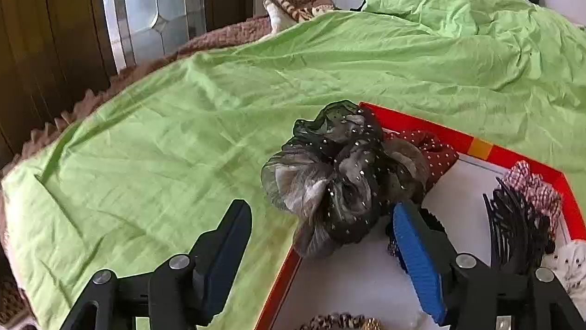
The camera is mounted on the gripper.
camera depth of the shallow red-rimmed box: 5 inches
the grey-black sheer scrunchie width: 4 inches
the grey-black sheer scrunchie camera range: 6 inches
shallower of the black comb clip and the green sheet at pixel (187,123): the black comb clip
